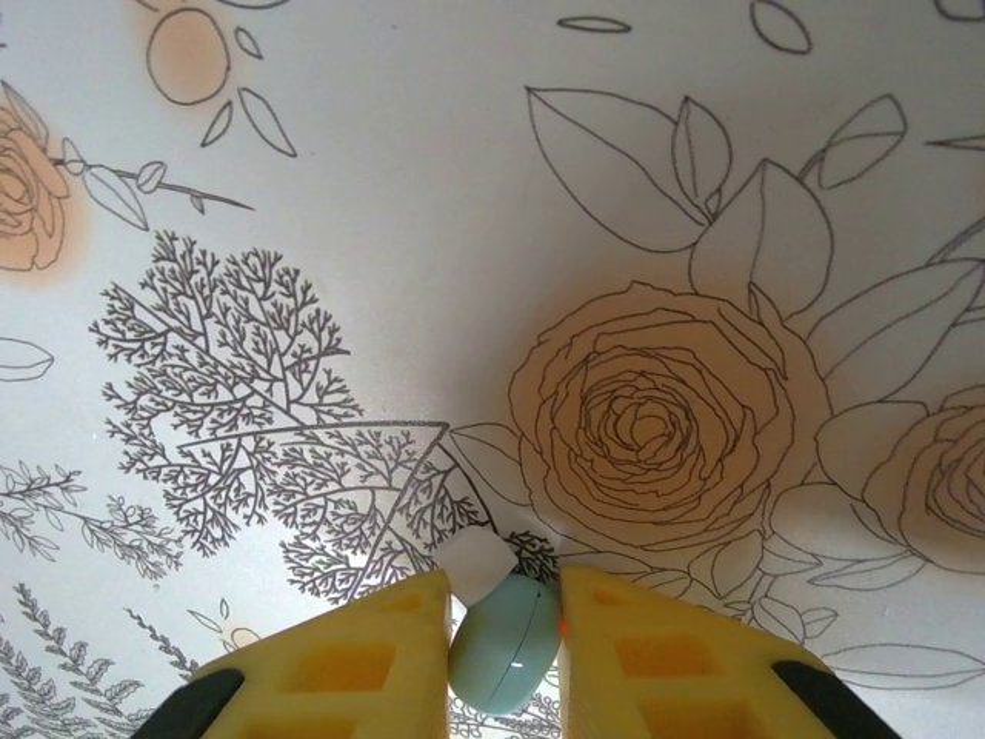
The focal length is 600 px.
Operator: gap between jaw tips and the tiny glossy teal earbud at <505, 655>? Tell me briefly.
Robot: Right now, the tiny glossy teal earbud at <505, 655> is 0.010 metres from the gripper tips.
